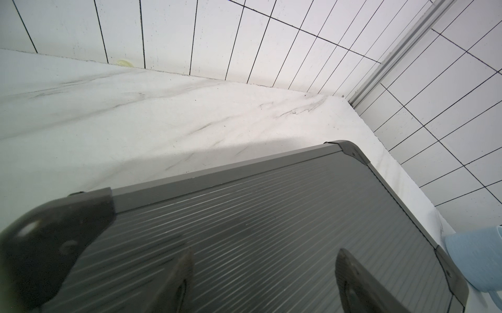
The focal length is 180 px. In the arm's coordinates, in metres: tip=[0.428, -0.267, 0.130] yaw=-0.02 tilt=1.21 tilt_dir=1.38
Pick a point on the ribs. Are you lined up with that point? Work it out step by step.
Ribs: at (264, 253)
Spot straight below the gripper: (249, 260)
Gap right in the image ≈ 0.010 m
Gap up in the image ≈ 0.004 m
Image right, in the arm's axes = (cos(yaw), sin(yaw)) = (cos(-0.02), sin(-0.02)) = (1.000, -0.020)
Image up, in the arm's axes = (-sin(yaw), cos(yaw)) = (0.020, 1.000)
Move = gap right × image right + gap up × image up = 0.010 × (1.000, -0.020) + 0.004 × (0.020, 1.000) = (0.010, 0.004) m
Goal = tip + move = (0.428, -0.267) + (0.010, 0.004) = (0.438, -0.263) m
Length of the move = √(0.010² + 0.004²) = 0.011 m
Lined up (within 0.02 m)? 0.011 < 0.02, so yes
